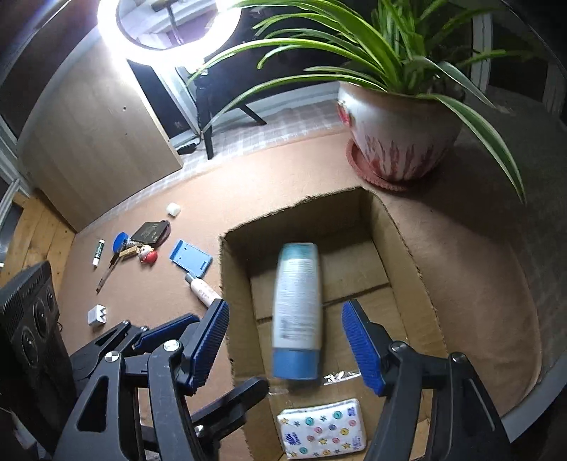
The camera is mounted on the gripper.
Q: What is the depth value of the surface at (303, 84)? Reply in plain English.
A: The depth of the surface at (303, 84) is 17.5 inches.
Q: Find the distance between the surface at (209, 294) and the camera. Reply in plain English.
A: From the lens, the surface at (209, 294) is about 10.0 inches away.
Q: Please report the distance between the lens and the surface at (353, 162). Reply in plain English.
A: The distance from the camera to the surface at (353, 162) is 11.9 inches.
Q: I want the depth gap: how far behind the surface at (218, 194) is the surface at (235, 115)? Reply in plain English.
A: The additional distance from the camera to the surface at (235, 115), beyond the surface at (218, 194), is 4.9 inches.
Q: Which one is deeper in the image, the surface at (260, 257) or the surface at (295, 288)? Reply in plain English.
A: Between the surface at (260, 257) and the surface at (295, 288), the one that lies farther from the camera is the surface at (260, 257).
Q: Estimate the true distance between the surface at (295, 288) and the surface at (218, 194). Reply in plain English.
A: The direct distance between the surface at (295, 288) and the surface at (218, 194) works out to 9.3 inches.
